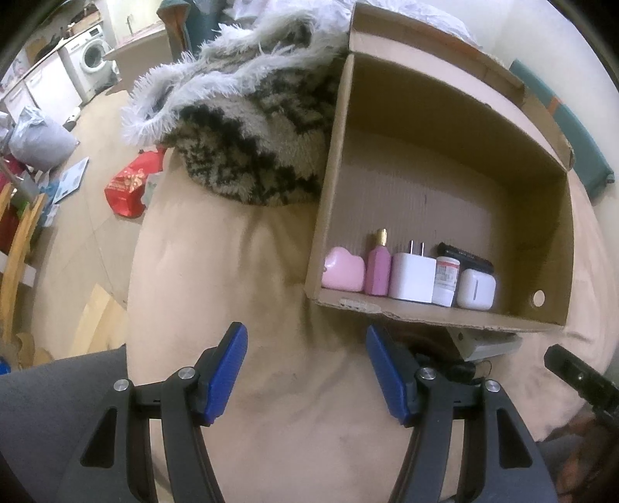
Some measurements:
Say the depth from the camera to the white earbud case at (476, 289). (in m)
About 0.207 meters from the camera.
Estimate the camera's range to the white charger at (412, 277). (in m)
The depth is 0.199 meters.
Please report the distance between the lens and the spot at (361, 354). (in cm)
The spot at (361, 354) sits about 19.3 centimeters away.
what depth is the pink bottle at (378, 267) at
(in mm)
The depth is 202 millimeters.
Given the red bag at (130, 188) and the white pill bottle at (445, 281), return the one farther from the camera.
The red bag, it's more distant.
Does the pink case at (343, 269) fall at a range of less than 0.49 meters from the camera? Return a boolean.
true
